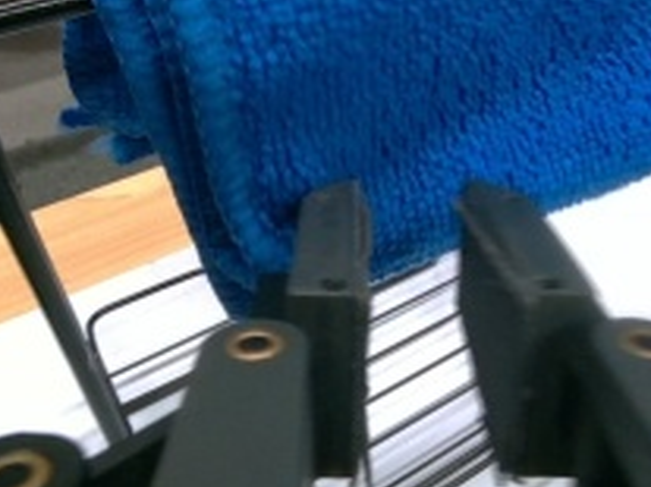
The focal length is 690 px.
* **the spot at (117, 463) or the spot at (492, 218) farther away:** the spot at (492, 218)
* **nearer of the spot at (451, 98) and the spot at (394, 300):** the spot at (451, 98)
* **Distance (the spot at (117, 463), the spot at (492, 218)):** 2.1 inches
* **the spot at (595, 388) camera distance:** 2.6 inches
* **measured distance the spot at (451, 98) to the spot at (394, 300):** 10.6 inches
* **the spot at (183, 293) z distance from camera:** 15.2 inches
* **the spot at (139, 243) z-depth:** 16.9 inches
